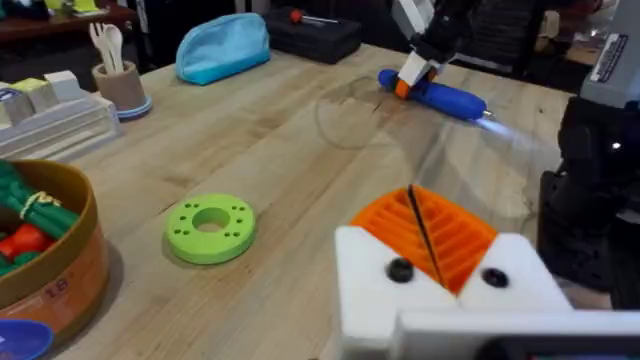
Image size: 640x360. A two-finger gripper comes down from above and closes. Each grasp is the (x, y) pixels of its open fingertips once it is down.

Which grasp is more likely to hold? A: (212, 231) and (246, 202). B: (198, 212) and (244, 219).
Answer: A

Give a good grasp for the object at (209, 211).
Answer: [[210, 231], [265, 223]]

